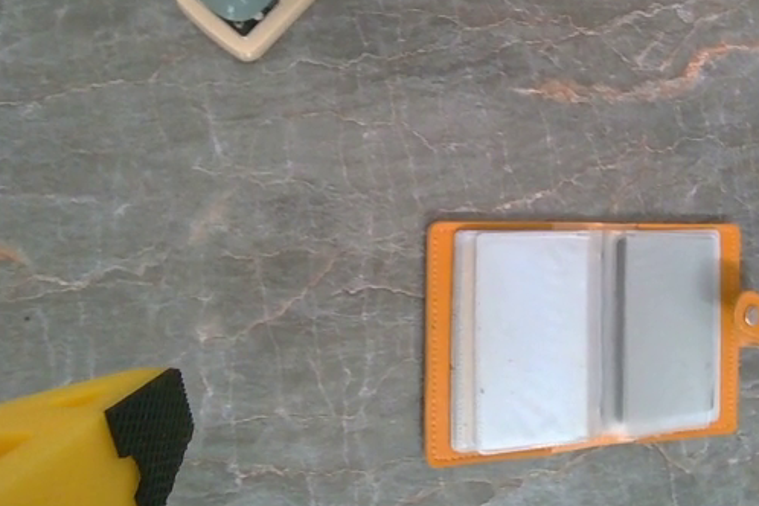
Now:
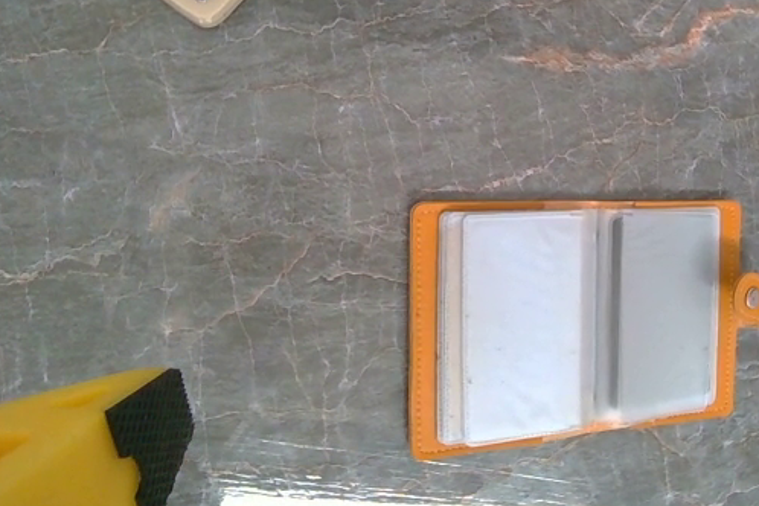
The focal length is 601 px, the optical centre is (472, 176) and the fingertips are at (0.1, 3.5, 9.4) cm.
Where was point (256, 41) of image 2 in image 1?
[290, 74]
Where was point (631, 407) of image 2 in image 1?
[637, 421]
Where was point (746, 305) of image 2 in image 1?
[745, 322]
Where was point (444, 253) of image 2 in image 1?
[458, 269]
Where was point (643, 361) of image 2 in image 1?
[648, 377]
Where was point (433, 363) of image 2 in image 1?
[447, 374]
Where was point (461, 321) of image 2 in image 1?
[474, 334]
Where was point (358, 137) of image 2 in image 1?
[381, 161]
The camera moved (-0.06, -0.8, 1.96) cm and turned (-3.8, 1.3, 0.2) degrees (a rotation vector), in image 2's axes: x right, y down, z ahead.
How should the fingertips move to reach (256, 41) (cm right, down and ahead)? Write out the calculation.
In image 1: (290, 74)
Lens distortion: small
With the camera's turn undone = (290, 74) rotated by (3.8, -1.3, -0.2) degrees = (272, 32)
Parallax in x = 272 - 256 = 16 px
Pixels from centre = 272 - 472 = -200 px
Depth = (focal length * move right - pixels from centre * move ahead) / parallax = (601 * (-0.06) - (-200) * 1.96) / 16 = (-36.06 - (-392)) / 16 = 355.94 / 16 = 22.2 cm
Right of the camera = (x - centre x) * depth / focal length = (256 - 472) * 22.2 / 601 = -8.0 cm
Down from the camera = (y - centre y) * depth / focal length = (41 - 176) * 22.2 / 601 = -5.0 cm
Offset = (right, down, depth) - fingertips = (-8.0, -5.0, 22.2) - (0.1, 3.5, 9.4) = (-8.1, -8.5, 12.8) cm
Between the fingers? no
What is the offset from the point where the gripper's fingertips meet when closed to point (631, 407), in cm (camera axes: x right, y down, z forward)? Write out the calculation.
In image 1: (637, 421)
Lens distortion: small
With the camera's turn undone = (637, 421) rotated by (3.8, -1.3, -0.2) degrees = (619, 374)
Parallax in y = 374 - 407 = -33 px
Pixels from centre = 374 - 176 = 198 px
Depth = (focal length * move down - pixels from centre * move ahead) / parallax = (601 * (-0.8) - 198 * 1.96) / (-33) = (-480.8 - 388.08) / (-33) = -868.88 / (-33) = 26.3 cm
Right of the camera = (x - centre x) * depth / focal length = (631 - 472) * 26.3 / 601 = 7.0 cm
Down from the camera = (y - centre y) * depth / focal length = (407 - 176) * 26.3 / 601 = 10.1 cm
Offset = (right, down, depth) - fingertips = (7.0, 10.1, 26.3) - (0.1, 3.5, 9.4) = (6.9, 6.6, 16.9) cm
Between the fingers? no
